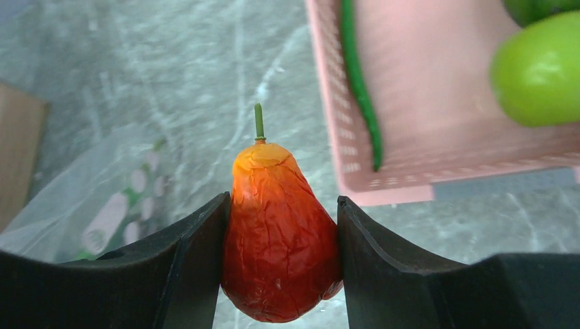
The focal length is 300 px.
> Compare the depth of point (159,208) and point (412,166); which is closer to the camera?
point (412,166)
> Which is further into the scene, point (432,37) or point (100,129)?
point (100,129)
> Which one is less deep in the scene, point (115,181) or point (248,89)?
point (248,89)
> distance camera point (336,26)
approx. 28.7 cm
